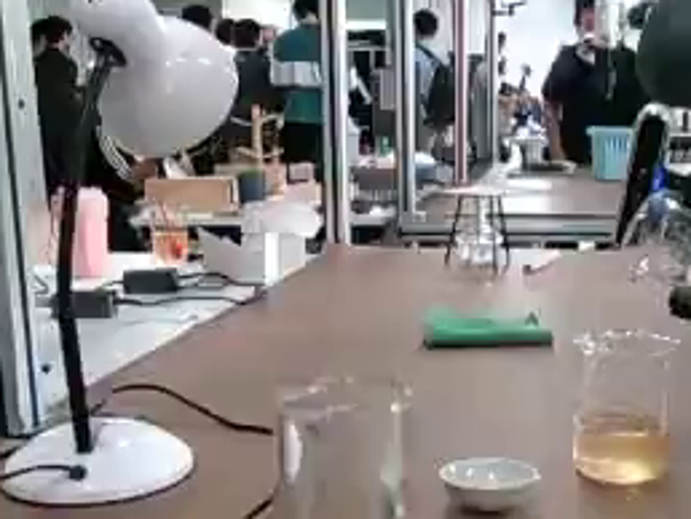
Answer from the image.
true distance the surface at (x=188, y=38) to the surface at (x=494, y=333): 537 mm
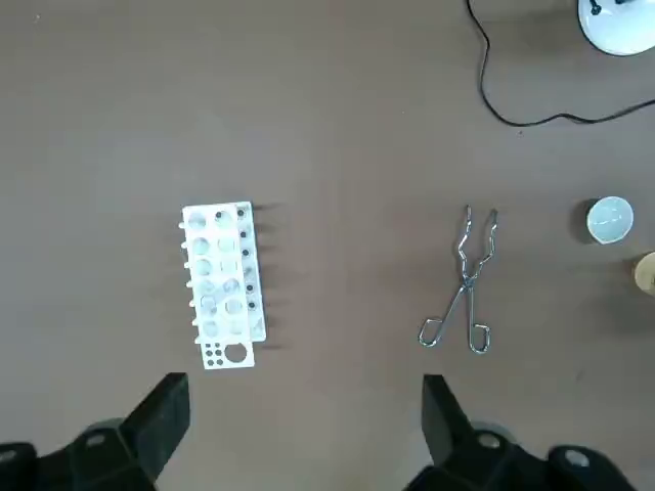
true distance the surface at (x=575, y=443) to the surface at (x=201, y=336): 632 mm
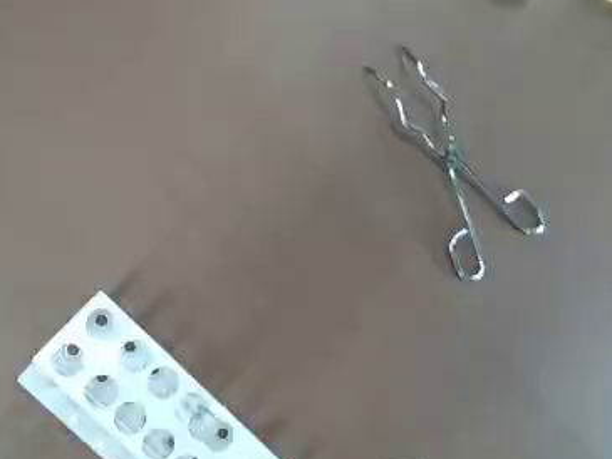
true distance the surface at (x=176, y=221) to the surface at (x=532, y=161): 363 mm
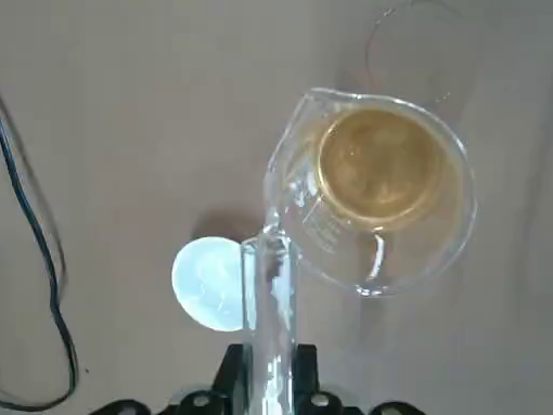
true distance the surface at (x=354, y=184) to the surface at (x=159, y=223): 140 mm
